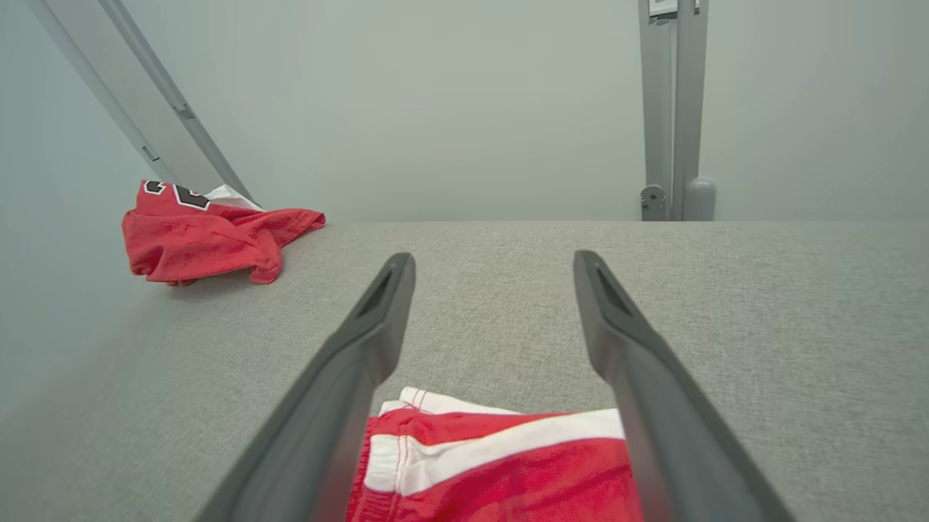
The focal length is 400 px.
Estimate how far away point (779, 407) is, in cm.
19.3
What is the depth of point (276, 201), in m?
1.018
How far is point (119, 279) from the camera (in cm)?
79.6
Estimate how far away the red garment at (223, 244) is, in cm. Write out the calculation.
True size ≈ 16.8 cm
Opposite edges: (123, 225), (281, 255)
Size in pixels = √((281 − 123)² + (255 − 225)²) = 161 px
Depth = focal length × true size / size in pixels = 400 × 16.8 / 161 = 41.7 cm
